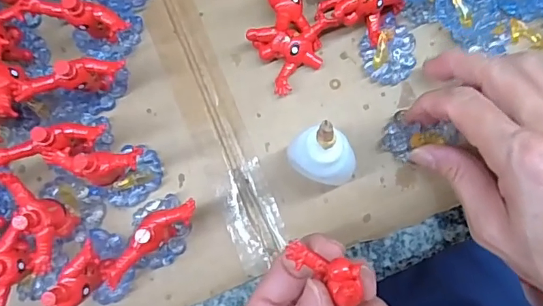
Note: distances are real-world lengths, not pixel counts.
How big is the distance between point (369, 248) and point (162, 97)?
0.14 meters

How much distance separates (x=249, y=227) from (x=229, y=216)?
0.041ft

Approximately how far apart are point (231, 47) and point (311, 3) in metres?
0.05

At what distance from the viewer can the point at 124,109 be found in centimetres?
27.9

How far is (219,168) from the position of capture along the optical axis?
10.63 inches

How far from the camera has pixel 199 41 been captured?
28.3cm

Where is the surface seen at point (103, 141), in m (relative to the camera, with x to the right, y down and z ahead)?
(-0.093, -0.006, 0.274)

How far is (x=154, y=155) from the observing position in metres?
0.27

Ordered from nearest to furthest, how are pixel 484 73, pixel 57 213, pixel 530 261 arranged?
pixel 530 261, pixel 484 73, pixel 57 213

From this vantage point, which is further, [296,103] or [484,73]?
[296,103]

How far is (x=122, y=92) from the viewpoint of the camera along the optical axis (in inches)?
10.98

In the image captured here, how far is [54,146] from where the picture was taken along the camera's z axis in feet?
0.78

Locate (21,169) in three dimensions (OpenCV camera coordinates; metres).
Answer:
(-0.139, 0.009, 0.279)

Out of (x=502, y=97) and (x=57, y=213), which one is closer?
(x=502, y=97)

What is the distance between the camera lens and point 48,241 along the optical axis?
23.8cm

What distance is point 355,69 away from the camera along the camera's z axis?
0.27m

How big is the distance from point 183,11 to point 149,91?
0.169 feet

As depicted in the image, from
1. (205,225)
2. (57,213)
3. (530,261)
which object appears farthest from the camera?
(205,225)

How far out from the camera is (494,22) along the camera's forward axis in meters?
0.25

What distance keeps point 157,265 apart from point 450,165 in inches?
6.38

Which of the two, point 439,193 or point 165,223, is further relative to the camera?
point 439,193

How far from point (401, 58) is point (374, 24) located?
1.01 inches

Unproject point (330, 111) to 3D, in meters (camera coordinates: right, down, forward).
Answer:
(0.033, -0.024, 0.272)
